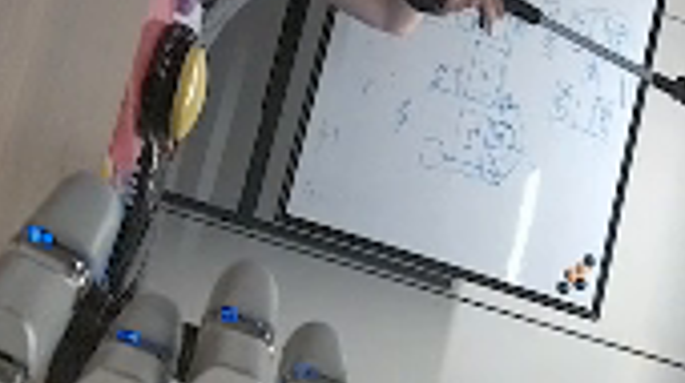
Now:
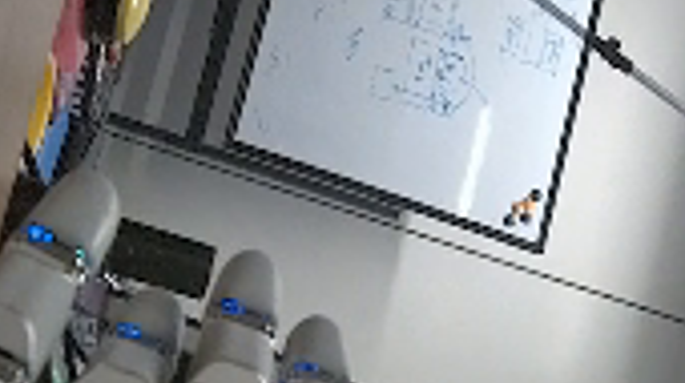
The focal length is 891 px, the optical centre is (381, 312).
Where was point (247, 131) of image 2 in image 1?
[298, 203]
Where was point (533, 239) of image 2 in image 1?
[587, 306]
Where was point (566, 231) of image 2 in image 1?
[621, 297]
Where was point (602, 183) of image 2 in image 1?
[657, 247]
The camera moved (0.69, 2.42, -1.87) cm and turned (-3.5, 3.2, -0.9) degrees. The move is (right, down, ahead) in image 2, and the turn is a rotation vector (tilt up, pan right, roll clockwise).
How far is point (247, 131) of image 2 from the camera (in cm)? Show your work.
Same point in image 1: (298, 203)
Lens distortion: small, but non-square pixels can throw off triangulation
Estimated depth ≈ 199.7 cm
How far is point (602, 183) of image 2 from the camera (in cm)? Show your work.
Same point in image 1: (657, 247)
Lens distortion: small, but non-square pixels can throw off triangulation
Estimated depth ≈ 244.9 cm
